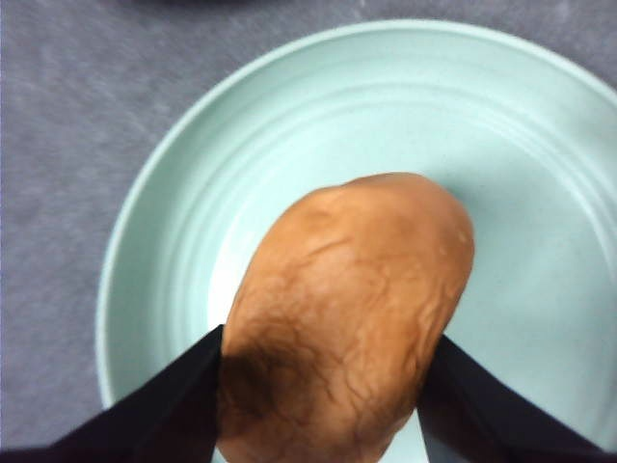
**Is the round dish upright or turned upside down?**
It is upright, with its inside facing the camera.

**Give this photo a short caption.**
Orange-brown lump above a pale green dish

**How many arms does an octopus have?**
An octopus has eight arms.

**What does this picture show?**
A wrinkled, orange-brown, potato-like object is held by dark gripper fingers over a round pale green dish on a grey surface.

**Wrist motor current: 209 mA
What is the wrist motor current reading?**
209 mA

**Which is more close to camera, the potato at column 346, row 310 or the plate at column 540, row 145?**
the potato

